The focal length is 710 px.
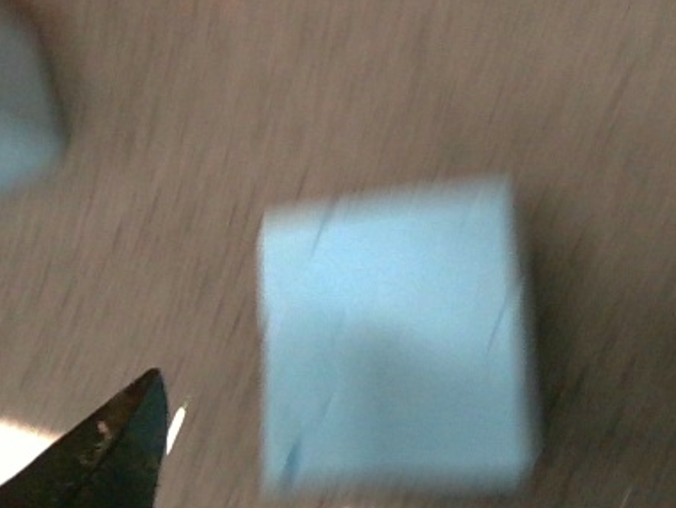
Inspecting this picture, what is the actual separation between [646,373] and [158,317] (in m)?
0.144

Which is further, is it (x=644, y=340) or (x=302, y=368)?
(x=644, y=340)

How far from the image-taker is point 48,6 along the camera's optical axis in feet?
0.886

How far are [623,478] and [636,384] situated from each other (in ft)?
0.077

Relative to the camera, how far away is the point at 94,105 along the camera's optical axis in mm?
252

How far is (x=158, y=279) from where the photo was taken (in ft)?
0.750

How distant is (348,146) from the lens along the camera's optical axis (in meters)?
0.217

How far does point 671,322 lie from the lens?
6.97 inches

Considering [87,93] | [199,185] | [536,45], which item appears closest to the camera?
[536,45]

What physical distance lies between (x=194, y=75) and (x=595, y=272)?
14.6cm

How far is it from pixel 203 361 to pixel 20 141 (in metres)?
0.096

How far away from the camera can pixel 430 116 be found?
21.1 centimetres

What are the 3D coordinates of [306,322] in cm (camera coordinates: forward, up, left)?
(14.0, -1.3, 0.6)

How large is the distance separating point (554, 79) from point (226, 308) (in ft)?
0.392

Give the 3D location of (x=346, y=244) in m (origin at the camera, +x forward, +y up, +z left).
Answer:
(0.141, 0.002, -0.002)

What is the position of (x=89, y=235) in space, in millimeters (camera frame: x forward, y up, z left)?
(241, 6, 83)

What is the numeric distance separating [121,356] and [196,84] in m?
0.093

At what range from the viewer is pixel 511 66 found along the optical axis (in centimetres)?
20.6

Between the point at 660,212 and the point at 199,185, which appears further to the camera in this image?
the point at 199,185

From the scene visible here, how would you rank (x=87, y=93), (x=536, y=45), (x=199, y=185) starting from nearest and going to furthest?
(x=536, y=45) < (x=199, y=185) < (x=87, y=93)

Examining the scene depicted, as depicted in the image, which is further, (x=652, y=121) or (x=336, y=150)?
(x=336, y=150)

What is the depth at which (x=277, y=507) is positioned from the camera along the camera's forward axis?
0.200 metres

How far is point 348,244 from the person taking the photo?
14.1 cm
